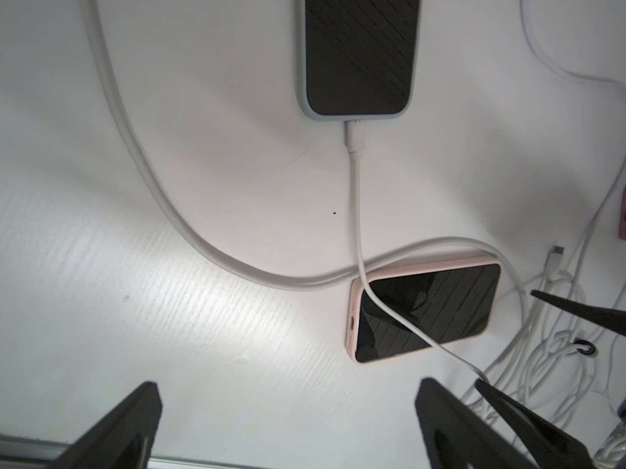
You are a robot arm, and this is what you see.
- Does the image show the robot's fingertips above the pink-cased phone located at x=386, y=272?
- No.
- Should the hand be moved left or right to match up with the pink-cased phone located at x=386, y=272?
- Right.
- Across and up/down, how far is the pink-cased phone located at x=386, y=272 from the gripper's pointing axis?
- 75mm to the right and 33mm down.
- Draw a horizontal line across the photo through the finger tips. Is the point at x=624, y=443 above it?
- No.
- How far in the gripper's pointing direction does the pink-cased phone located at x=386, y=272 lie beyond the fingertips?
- Around 114mm.
